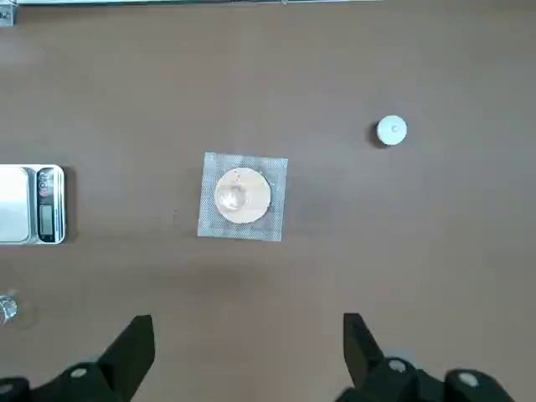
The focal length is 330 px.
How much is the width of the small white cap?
Best guess: 0.052 m.
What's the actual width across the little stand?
Maybe 0.084 m.
